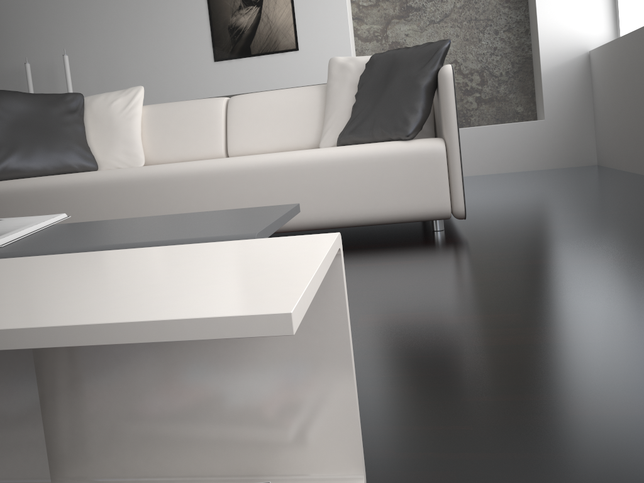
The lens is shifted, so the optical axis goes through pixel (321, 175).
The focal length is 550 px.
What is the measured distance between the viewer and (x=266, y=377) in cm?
67

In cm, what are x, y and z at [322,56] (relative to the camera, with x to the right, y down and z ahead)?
(0, -98, 457)

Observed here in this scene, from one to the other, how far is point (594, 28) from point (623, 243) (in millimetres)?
2991

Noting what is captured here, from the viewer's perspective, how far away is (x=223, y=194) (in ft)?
7.44

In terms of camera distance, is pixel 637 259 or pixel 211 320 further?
pixel 637 259

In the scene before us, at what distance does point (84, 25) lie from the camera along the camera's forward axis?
493 cm

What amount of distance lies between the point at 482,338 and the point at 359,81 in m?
1.72

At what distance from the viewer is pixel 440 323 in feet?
3.94

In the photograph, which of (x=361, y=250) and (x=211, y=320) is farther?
(x=361, y=250)

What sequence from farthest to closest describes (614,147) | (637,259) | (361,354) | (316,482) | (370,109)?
(614,147) > (370,109) > (637,259) > (361,354) > (316,482)

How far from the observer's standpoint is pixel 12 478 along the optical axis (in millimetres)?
609

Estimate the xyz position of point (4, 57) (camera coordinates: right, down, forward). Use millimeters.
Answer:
(-2930, -1083, 5104)

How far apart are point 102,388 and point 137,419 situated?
0.19ft

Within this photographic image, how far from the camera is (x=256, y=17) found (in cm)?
464

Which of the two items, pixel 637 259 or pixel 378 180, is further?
pixel 378 180

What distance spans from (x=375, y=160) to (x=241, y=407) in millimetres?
1568

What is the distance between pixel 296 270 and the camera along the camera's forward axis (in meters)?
0.48

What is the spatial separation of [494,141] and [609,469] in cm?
392

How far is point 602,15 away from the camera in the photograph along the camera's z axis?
417 centimetres

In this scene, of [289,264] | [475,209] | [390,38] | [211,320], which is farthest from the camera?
[390,38]

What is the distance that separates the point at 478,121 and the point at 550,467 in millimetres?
4202

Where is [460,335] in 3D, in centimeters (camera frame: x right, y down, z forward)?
(28, 33, 112)

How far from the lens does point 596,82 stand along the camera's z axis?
13.4ft
